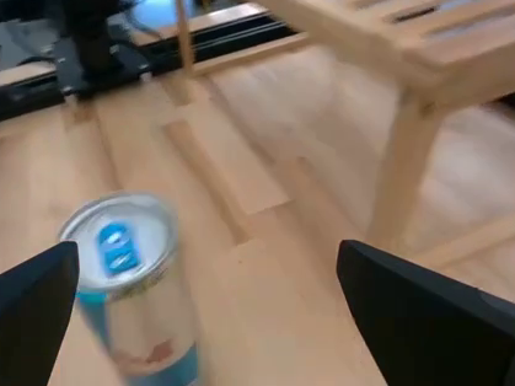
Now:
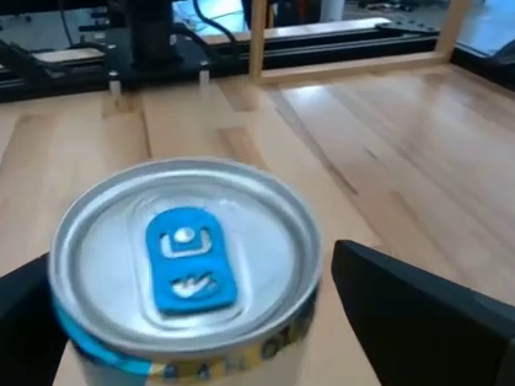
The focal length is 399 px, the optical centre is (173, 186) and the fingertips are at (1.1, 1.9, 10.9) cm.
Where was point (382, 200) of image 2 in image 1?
[292, 166]
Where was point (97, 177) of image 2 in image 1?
[70, 185]
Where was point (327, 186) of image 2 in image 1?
[250, 160]
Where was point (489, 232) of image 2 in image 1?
[367, 178]
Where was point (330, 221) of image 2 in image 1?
[251, 189]
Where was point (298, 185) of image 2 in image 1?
[229, 163]
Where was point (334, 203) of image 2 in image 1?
[255, 174]
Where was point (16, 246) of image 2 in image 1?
[19, 251]
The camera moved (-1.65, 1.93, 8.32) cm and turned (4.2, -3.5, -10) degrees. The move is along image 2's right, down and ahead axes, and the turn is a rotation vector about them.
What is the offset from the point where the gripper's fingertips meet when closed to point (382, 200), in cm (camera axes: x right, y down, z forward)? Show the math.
In image 1: (292, 166)
Lens distortion: small
Without the rotation = (292, 166) rotated by (-4.2, 3.5, 10) degrees = (318, 219)
Shift in x = 318 - 382 = -64 px
Pixels from centre = 318 - 173 = 145 px
Depth = (focal length * move right - pixels from centre * move ahead) / shift = (399 * (-1.65) - 145 * 8.32) / (-64) = (-658.35 - 1206.4) / (-64) = -1864.75 / (-64) = 29.1 cm
Right of the camera = (x - centre x) * depth / focal length = (382 - 173) * 29.1 / 399 = 15.2 cm
Down from the camera = (y - centre y) * depth / focal length = (200 - 186) * 29.1 / 399 = 1.0 cm
Offset = (right, down, depth) - fingertips = (15.2, 1.0, 29.1) - (1.1, 1.9, 10.9) = (14.1, -0.9, 18.2) cm
Between the fingers? no
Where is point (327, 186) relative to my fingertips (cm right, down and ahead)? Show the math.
In image 1: (250, 160)
Lens distortion: small
Without the rotation = (250, 160) rotated by (-4.2, 3.5, 10) degrees = (276, 205)
Shift in x = 276 - 327 = -51 px
Pixels from centre = 276 - 173 = 103 px
Depth = (focal length * move right - pixels from centre * move ahead) / shift = (399 * (-1.65) - 103 * 8.32) / (-51) = (-658.35 - 856.96) / (-51) = -1515.31 / (-51) = 29.7 cm
Right of the camera = (x - centre x) * depth / focal length = (327 - 173) * 29.7 / 399 = 11.5 cm
Down from the camera = (y - centre y) * depth / focal length = (186 - 186) * 29.7 / 399 = 0.0 cm
Offset = (right, down, depth) - fingertips = (11.5, 0.0, 29.7) - (1.1, 1.9, 10.9) = (10.4, -1.9, 18.8) cm
Between the fingers? no
